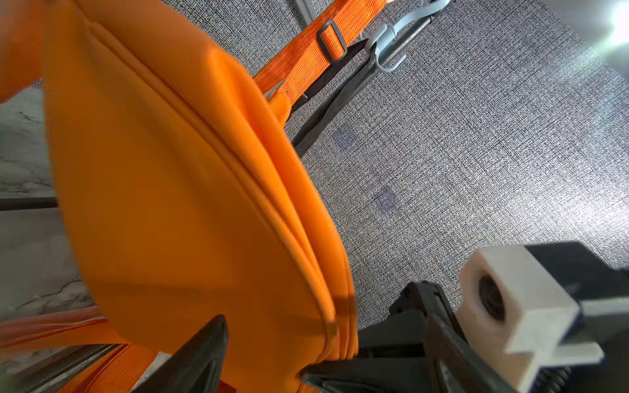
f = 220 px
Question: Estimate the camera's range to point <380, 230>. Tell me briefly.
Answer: Seen from the camera, point <380, 230> lies at a depth of 0.679 meters.

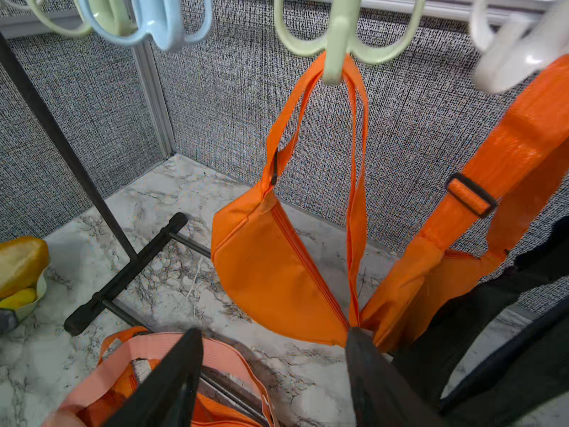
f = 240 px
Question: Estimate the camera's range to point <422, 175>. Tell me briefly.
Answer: Seen from the camera, point <422, 175> lies at a depth of 0.522 meters.

